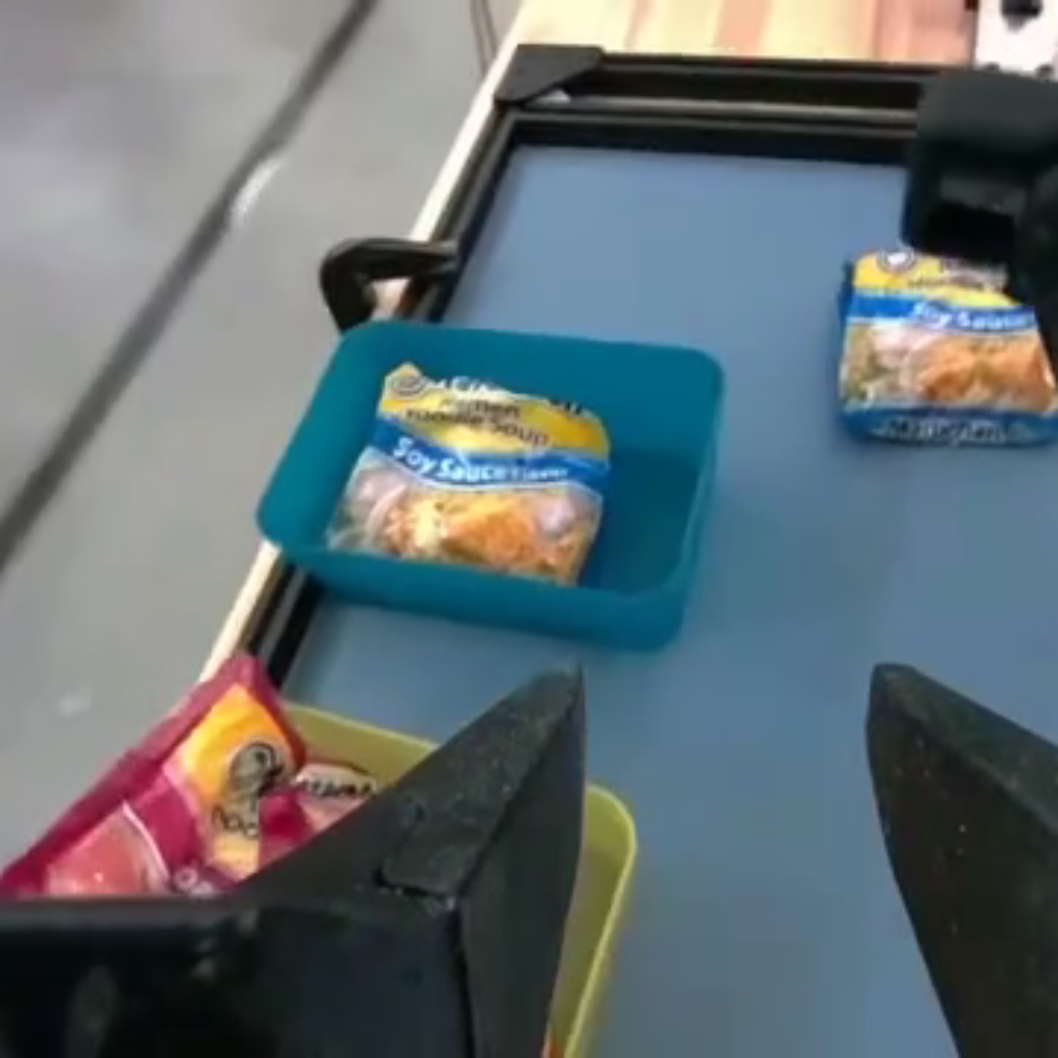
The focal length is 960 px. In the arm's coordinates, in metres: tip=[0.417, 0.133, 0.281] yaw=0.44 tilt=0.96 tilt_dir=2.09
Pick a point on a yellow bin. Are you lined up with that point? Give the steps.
Yellow bin: at (383, 750)
Where the gripper would land if it went straight down: (767, 1031)
Gap right in the image ≈ -0.134 m
Gap up in the image ≈ 0.087 m
Image right, in the arm's axes = (cos(yaw), sin(yaw)) = (cos(0.44), sin(0.44)) = (0.905, 0.426)
Image up, in the arm's axes = (-sin(yaw), cos(yaw)) = (-0.426, 0.905)
Move = gap right × image right + gap up × image up = -0.134 × (0.905, 0.426) + 0.087 × (-0.426, 0.905) = (-0.158, 0.022) m
New position = tip + move = (0.417, 0.133) + (-0.158, 0.022) = (0.259, 0.155) m
Length of the move = √((-0.158)² + 0.022²) = 0.160 m
Lined up (within 0.02 m)? 0.160 ≥ 0.02, so no
